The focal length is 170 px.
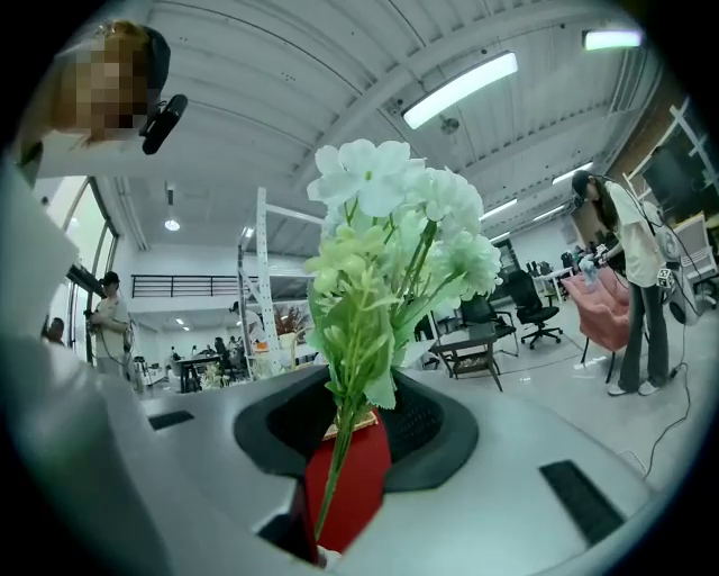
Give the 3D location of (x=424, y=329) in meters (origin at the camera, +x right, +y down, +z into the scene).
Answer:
(0.975, 0.687, 2.476)

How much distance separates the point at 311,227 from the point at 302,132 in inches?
42.12

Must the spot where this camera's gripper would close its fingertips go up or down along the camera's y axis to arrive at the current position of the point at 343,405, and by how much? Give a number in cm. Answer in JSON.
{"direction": "down", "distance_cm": 2.0}

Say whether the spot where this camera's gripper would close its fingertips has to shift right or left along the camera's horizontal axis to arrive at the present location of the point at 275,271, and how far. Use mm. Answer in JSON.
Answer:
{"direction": "left", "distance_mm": 439}

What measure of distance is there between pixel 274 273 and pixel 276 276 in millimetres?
18

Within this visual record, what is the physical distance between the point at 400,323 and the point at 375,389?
4.1cm

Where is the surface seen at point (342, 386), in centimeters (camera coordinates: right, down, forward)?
(-1.1, 5.8, 8.8)

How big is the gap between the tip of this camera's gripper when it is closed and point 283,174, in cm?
230.9

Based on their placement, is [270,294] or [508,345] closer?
[270,294]

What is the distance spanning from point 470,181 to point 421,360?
10.193 ft

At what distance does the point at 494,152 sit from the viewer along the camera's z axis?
1.821 meters

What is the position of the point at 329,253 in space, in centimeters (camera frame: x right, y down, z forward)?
(-1.7, -1.7, 9.0)

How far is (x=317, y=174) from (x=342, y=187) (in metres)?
2.121

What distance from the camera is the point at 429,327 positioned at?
240.8cm

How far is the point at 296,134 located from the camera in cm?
129.2

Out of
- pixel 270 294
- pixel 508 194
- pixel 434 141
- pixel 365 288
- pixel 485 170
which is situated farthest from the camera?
pixel 508 194

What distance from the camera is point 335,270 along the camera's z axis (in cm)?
8.7

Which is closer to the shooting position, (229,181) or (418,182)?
(418,182)

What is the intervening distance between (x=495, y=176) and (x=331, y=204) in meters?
3.881

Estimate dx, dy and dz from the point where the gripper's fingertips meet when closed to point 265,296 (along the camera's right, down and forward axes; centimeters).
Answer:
(-44.7, 0.4, 64.0)

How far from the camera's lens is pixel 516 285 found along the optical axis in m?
2.133

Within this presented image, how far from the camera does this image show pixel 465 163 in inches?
82.44

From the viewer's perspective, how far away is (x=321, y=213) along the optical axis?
2556 millimetres

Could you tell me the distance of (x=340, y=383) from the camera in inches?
3.49

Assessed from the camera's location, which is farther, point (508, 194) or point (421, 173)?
point (508, 194)

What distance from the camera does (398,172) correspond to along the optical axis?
0.084m

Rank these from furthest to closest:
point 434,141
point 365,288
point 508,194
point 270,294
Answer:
point 508,194 > point 434,141 > point 270,294 > point 365,288
